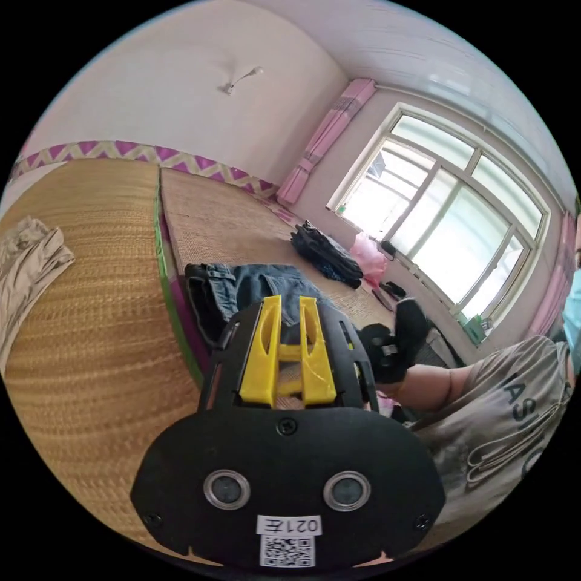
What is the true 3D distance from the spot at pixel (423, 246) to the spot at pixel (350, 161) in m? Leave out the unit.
1.33
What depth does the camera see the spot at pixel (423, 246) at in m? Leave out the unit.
1.50
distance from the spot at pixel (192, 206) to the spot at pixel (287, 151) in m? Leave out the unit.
1.88
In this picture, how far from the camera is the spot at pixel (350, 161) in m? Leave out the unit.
1.64
